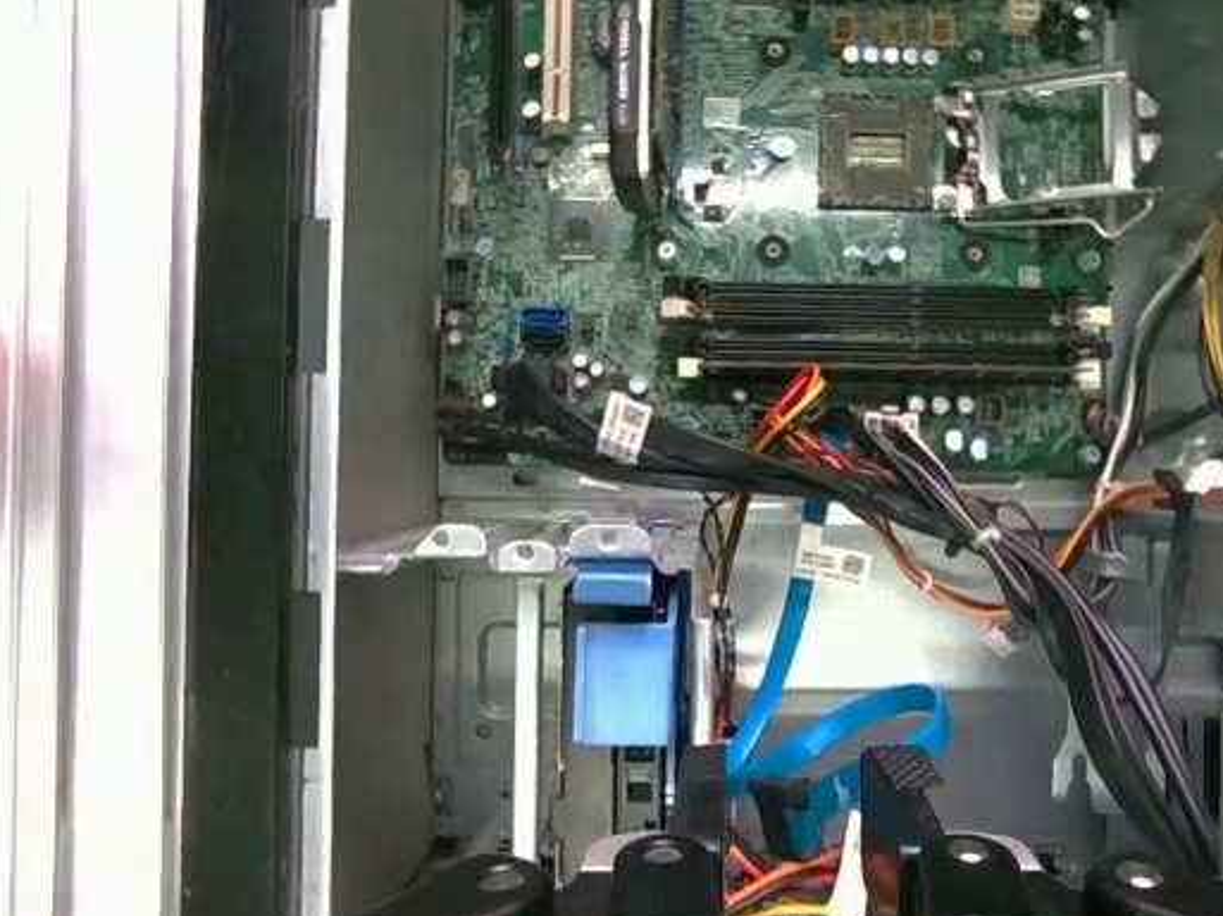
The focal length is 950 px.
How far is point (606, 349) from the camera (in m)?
0.35
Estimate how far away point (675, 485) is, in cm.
28.5
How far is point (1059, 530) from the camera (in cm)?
35.3
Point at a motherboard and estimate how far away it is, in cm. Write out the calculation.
Location: (778, 103)
Opposite edges: (449, 134), (1116, 163)
Apparent size = √((1116 − 449)² + (163 − 134)²) = 668 px
Physical size ≈ 24.4 cm
Depth = focal length × physical size ÷ apparent size = 950 × 24.4 ÷ 668 = 34.7 cm
